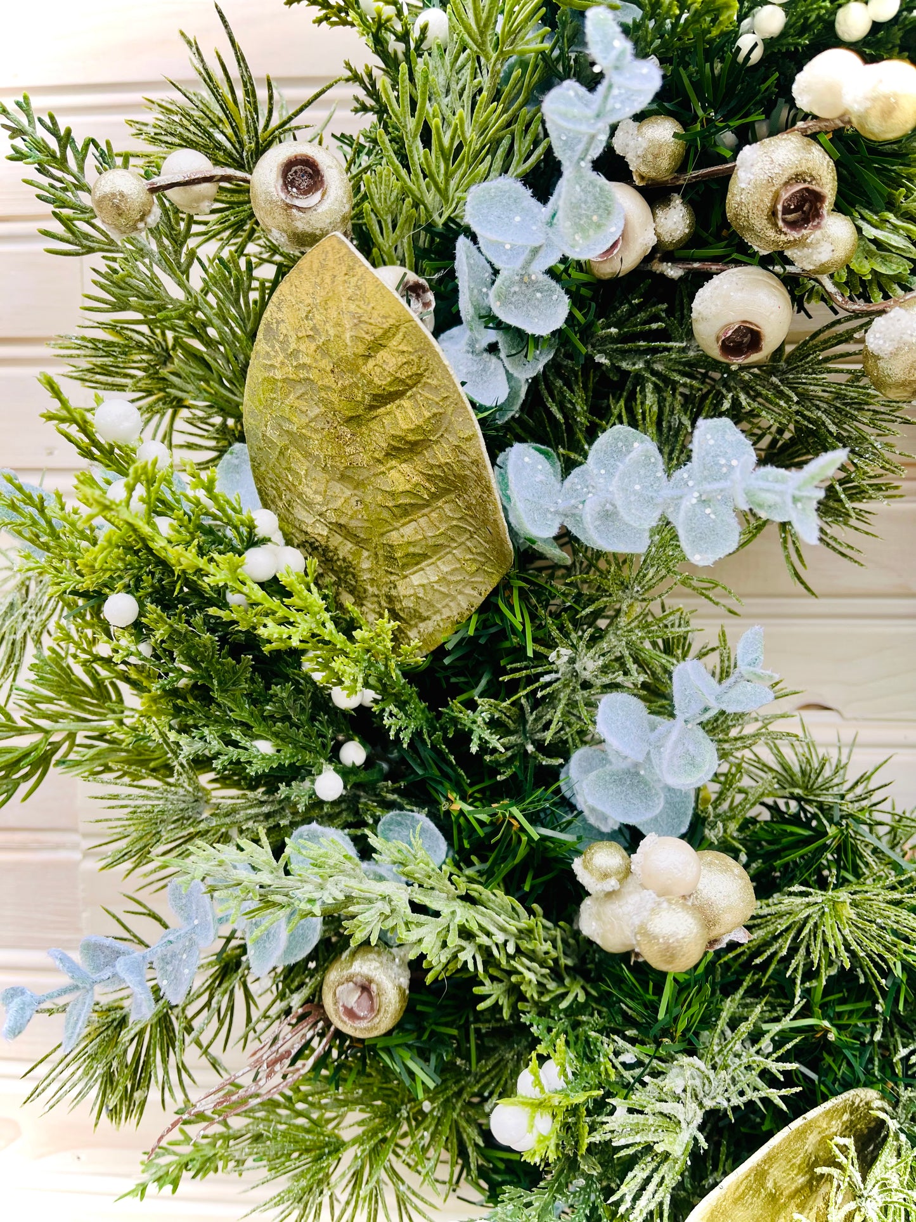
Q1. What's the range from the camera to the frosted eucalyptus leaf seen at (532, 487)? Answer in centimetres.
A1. 30.6 centimetres.

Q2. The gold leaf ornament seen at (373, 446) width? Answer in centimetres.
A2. 6.5 centimetres.

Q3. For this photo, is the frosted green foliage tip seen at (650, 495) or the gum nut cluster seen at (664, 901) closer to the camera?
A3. The frosted green foliage tip.

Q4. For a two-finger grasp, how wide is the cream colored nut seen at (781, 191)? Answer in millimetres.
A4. 29 millimetres.

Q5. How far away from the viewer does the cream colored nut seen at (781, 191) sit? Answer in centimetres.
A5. 29.9 centimetres.

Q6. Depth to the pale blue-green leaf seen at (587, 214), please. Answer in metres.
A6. 0.264 metres.

